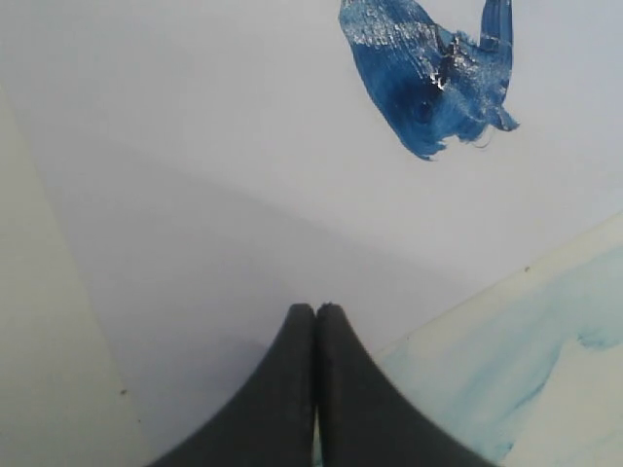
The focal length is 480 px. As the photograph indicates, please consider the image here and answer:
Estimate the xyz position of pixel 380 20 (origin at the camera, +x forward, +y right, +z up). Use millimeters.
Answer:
(175, 25, 70)

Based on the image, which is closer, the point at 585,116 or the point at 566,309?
the point at 566,309

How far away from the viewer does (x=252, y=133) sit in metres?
0.148

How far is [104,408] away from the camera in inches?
4.58

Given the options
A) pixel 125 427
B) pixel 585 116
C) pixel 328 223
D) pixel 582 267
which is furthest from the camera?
pixel 585 116

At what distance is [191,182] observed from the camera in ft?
0.453

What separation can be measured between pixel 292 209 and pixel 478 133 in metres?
0.077

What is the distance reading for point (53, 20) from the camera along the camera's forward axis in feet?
0.458

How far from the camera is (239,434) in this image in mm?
66

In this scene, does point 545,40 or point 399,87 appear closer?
point 399,87

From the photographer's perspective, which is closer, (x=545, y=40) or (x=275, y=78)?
(x=275, y=78)

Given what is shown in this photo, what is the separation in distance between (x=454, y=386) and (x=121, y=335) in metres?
0.095

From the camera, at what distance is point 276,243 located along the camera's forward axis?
0.140 meters

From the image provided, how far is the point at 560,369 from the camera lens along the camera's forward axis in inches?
6.10

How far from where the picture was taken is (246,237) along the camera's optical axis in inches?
5.44

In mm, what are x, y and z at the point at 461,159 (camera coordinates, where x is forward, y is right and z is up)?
(168, 53, 19)

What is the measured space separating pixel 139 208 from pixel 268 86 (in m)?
0.056

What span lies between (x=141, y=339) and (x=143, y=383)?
11 millimetres

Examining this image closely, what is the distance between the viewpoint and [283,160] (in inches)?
5.85

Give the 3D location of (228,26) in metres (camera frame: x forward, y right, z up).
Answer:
(0.156, -0.026, 0.060)

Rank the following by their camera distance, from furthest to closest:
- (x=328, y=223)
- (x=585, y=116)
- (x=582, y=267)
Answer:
1. (x=585, y=116)
2. (x=582, y=267)
3. (x=328, y=223)

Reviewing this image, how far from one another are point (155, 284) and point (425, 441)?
85mm

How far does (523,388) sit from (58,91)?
0.532ft
